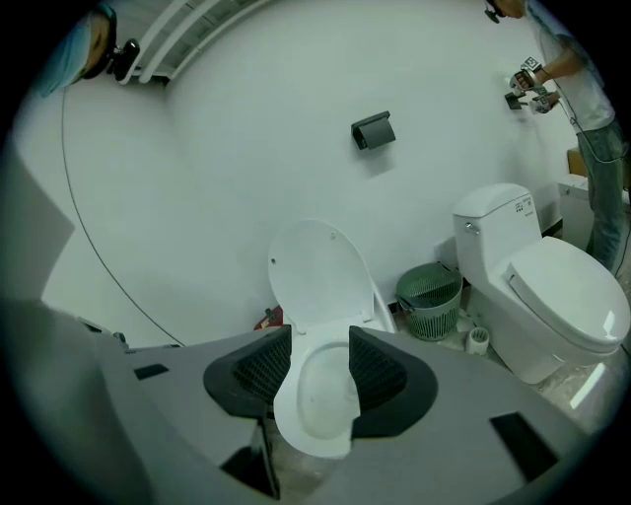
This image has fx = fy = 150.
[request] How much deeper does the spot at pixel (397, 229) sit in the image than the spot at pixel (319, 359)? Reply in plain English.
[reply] Along the optical axis, the spot at pixel (397, 229) is offset behind the spot at pixel (319, 359) by 21.5 centimetres.
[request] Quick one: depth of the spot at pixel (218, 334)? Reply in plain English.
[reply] The range from the camera to the spot at pixel (218, 334) is 71.4 centimetres.
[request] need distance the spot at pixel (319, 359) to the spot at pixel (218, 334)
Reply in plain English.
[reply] The 3D distance between the spot at pixel (319, 359) and the spot at pixel (218, 334) comes to 62.3 centimetres.
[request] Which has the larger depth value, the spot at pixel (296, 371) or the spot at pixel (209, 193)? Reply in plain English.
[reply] Between the spot at pixel (296, 371) and the spot at pixel (209, 193), the object deeper in the scene is the spot at pixel (209, 193).
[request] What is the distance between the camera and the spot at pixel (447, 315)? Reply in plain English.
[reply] The distance between the lens and the spot at pixel (447, 315) is 51.2 centimetres.
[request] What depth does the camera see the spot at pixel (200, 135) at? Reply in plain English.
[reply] The distance between the camera and the spot at pixel (200, 135) comes out to 72.2 centimetres.
